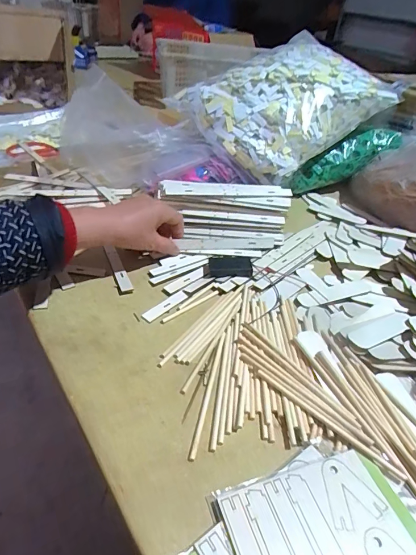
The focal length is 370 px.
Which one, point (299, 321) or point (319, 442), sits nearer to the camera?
point (319, 442)

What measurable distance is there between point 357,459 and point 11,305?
49.63 inches

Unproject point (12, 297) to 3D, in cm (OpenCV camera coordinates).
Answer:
(-67.0, 6.9, 127.9)

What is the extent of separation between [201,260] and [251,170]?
0.199 metres

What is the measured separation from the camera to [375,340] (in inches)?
16.32

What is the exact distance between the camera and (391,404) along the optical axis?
360 mm

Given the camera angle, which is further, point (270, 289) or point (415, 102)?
point (415, 102)

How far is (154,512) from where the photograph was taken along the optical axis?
0.280 m

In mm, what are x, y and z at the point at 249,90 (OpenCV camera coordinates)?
(71, -318, 633)

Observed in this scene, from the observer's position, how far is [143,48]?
1.873 metres

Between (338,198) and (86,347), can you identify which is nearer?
(86,347)

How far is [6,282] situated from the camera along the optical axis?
1.194 ft

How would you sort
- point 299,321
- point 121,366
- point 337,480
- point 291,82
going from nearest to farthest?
point 337,480 → point 121,366 → point 299,321 → point 291,82

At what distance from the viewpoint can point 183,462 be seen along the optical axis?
1.022 ft

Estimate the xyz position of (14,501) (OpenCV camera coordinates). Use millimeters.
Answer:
(-480, 556, 924)

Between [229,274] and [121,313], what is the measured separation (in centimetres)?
14.9

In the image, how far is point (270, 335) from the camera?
42.0 centimetres

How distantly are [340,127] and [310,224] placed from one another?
17.6 centimetres

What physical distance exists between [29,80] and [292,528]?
124.1cm

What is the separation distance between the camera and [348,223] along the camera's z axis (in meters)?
0.656

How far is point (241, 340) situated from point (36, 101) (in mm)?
1000

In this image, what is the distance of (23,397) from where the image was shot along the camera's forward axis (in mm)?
1078

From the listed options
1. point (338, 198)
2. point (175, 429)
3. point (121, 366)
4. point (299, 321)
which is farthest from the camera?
point (338, 198)
